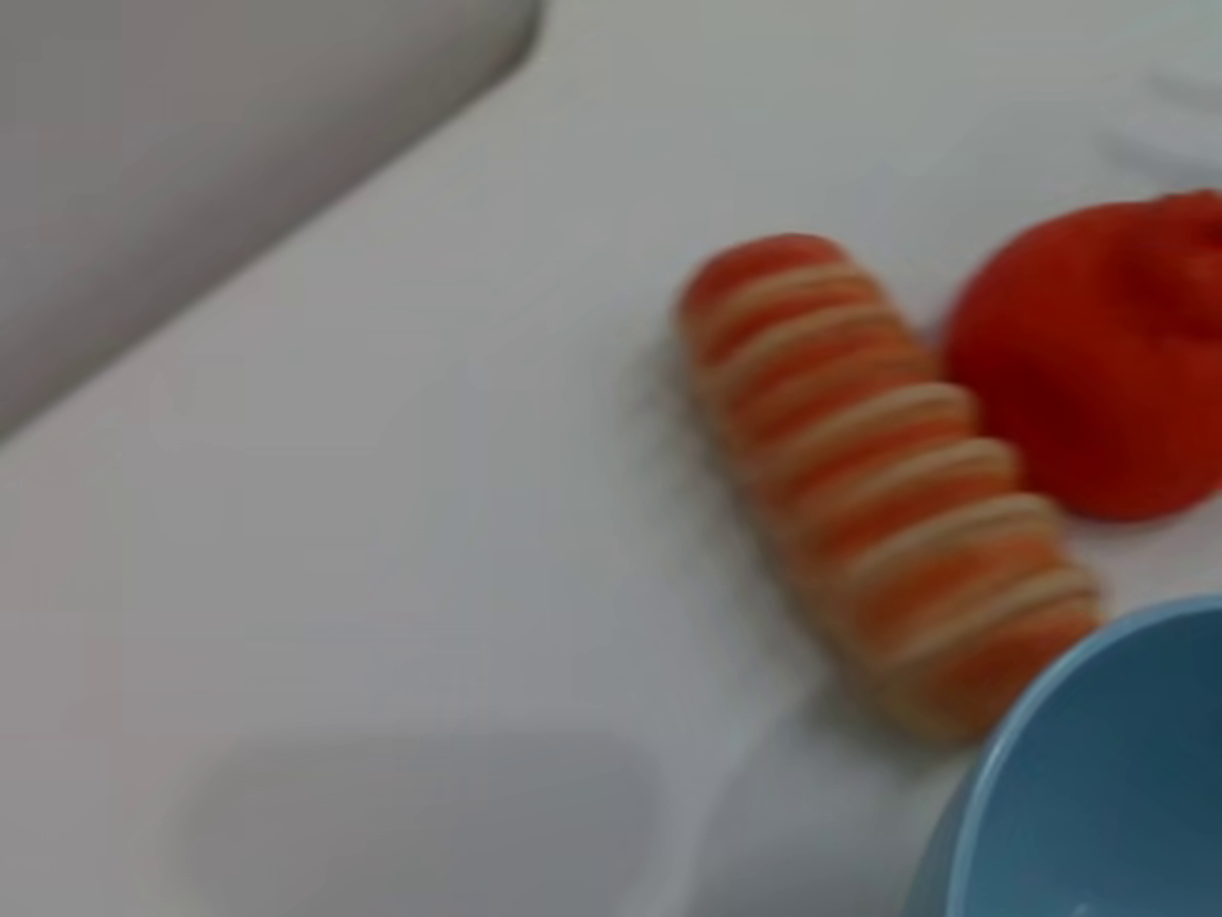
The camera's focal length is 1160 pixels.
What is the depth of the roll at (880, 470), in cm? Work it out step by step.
Physical size ~ 6.2 cm
Opposite edges: (774, 553), (972, 400)
Apparent size = sqrt((972 - 774)**2 + (553 - 400)**2) = 250 px
Depth = focal length * physical size / apparent size = 1160 * 6.2 / 250 = 28.8 cm
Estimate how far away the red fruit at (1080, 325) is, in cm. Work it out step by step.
Physical size ~ 7.9 cm
Opposite edges: (1080, 209), (1080, 514)
Apparent size = 514 - 209 = 305 px
Depth = focal length * physical size / apparent size = 1160 * 7.9 / 305 = 30.0 cm
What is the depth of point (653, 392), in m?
0.335
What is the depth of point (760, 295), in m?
0.303
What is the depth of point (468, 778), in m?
0.271
